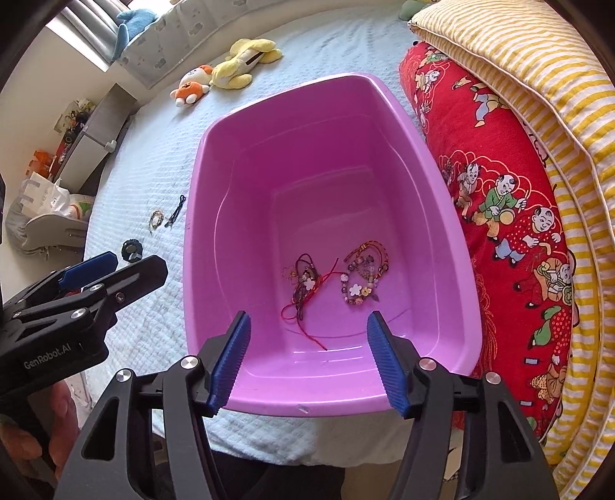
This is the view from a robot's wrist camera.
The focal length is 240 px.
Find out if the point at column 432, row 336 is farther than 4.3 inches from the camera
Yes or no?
yes
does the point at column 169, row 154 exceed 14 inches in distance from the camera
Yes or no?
yes
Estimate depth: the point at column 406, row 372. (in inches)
2.8
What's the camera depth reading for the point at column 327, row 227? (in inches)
15.2
